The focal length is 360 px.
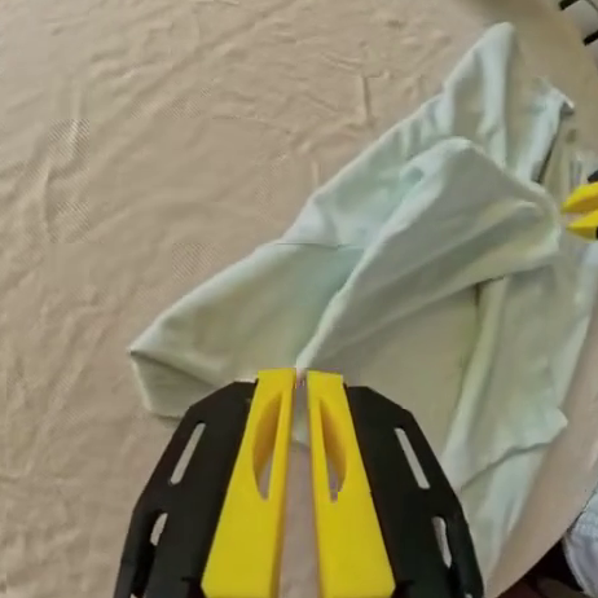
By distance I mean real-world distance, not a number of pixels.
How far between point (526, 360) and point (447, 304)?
9.6 cm

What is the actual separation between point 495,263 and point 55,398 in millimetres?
311

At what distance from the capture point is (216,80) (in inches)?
9.24

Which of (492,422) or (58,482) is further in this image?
(492,422)

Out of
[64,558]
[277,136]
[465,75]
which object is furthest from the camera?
[465,75]

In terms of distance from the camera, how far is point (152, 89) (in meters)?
0.218

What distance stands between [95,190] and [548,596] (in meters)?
0.827

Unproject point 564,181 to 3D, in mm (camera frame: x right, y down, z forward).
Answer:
(304, -152, 352)

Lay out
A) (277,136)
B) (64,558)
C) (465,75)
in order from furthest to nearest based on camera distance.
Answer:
(465,75)
(277,136)
(64,558)

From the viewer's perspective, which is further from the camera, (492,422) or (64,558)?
(492,422)

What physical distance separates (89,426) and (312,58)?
11.93 inches

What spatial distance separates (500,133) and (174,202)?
314 mm

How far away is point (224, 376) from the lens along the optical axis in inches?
7.61

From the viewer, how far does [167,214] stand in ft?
0.677

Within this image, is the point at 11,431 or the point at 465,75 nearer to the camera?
the point at 11,431

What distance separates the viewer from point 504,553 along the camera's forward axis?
242 mm

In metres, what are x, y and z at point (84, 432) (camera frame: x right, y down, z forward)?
(-0.117, 0.067, 0.167)

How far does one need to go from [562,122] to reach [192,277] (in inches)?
19.86

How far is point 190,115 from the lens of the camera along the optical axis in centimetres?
22.3

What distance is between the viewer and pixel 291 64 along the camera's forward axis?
0.846 feet

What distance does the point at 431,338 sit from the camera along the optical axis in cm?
24.6

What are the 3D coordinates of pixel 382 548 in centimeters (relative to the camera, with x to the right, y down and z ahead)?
(1.7, 4.9, 6.0)

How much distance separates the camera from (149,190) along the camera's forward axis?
20.6 cm
